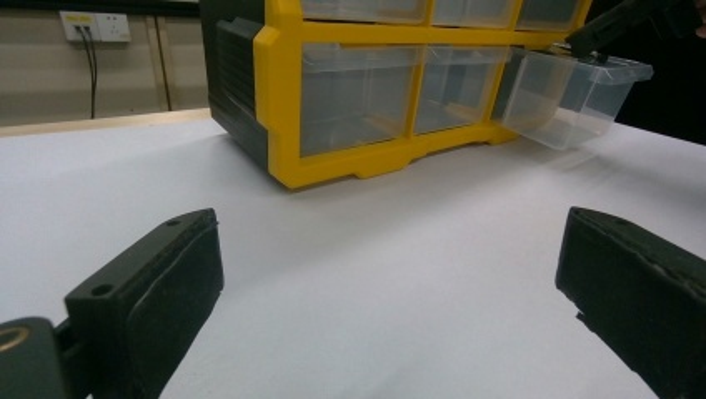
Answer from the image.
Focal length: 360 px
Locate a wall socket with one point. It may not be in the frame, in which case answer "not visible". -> column 92, row 27
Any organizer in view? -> Yep
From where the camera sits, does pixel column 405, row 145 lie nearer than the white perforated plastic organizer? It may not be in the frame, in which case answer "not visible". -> not visible
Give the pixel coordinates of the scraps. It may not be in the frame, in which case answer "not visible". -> not visible
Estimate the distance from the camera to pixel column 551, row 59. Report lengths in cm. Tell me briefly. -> Close to 33.0 cm.
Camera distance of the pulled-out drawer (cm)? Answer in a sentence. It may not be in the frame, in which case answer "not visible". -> The camera is 32.5 cm from the pulled-out drawer.
